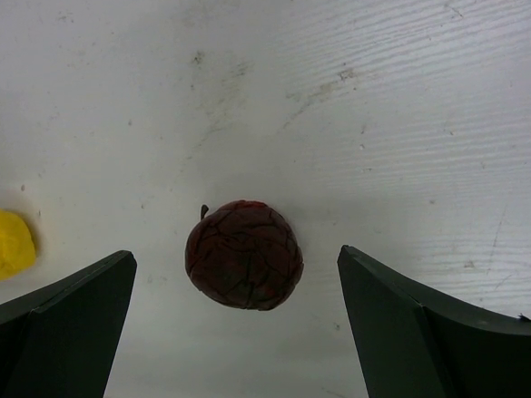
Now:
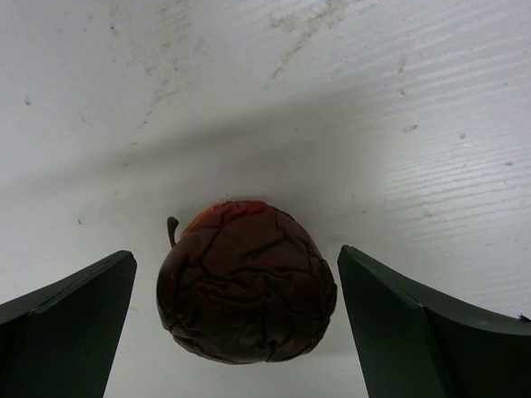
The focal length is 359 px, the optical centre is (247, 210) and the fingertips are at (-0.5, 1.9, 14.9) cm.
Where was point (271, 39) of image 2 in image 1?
[285, 104]
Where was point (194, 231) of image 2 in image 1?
[217, 211]
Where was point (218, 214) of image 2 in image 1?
[234, 204]
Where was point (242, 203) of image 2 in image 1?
[251, 201]
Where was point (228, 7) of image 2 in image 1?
[262, 83]
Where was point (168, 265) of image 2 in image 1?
[197, 227]
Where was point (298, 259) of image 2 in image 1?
[278, 237]
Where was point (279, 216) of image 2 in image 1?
[273, 212]
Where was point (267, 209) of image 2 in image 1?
[266, 207]
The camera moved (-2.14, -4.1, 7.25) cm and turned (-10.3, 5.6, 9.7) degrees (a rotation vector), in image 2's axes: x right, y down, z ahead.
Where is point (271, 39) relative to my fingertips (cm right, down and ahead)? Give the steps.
Match in image 1: (285, 104)
Lens distortion: small
With the camera's turn undone = (285, 104) rotated by (10.3, -5.6, -9.7) degrees = (226, 27)
Shift in x = 226 − 271 = -45 px
Pixels from centre = 226 − 247 = -21 px
Depth = (focal length × move right − pixels from centre × move ahead) / shift = (359 × (-2.14) − (-21) × 7.25) / (-45) = (-768.26 − (-152.25)) / (-45) = -616.01 / (-45) = 13.7 cm
Right of the camera = (x − centre x) × depth / focal length = (271 − 247) × 13.7 / 359 = 0.9 cm
Down from the camera = (y − centre y) × depth / focal length = (39 − 210) × 13.7 / 359 = -6.5 cm
Offset = (right, down, depth) − fingertips = (0.9, -6.5, 13.7) − (-0.5, 1.9, 14.9) = (1.4, -8.4, -1.2) cm
If I closed now, would that point be between the fingertips? no
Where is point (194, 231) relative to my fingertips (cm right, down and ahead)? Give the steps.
Match in image 1: (217, 211)
Lens distortion: small
With the camera's turn undone = (217, 211) rotated by (10.3, -5.6, -9.7) degrees = (176, 154)
Shift in y = 154 − 231 = -77 px
Pixels from centre = 154 − 210 = -56 px
Depth = (focal length × move down − pixels from centre × move ahead) / shift = (359 × (-4.1) − (-56) × 7.25) / (-77) = (-1471.9 − (-406)) / (-77) = -1065.9 / (-77) = 13.8 cm
Right of the camera = (x − centre x) × depth / focal length = (194 − 247) × 13.8 / 359 = -2.0 cm
Down from the camera = (y − centre y) × depth / focal length = (231 − 210) × 13.8 / 359 = 0.8 cm
Offset = (right, down, depth) − fingertips = (-2.0, 0.8, 13.8) − (-0.5, 1.9, 14.9) = (-1.5, -1.1, -1.1) cm
If I closed now, would that point be between the fingertips? maybe
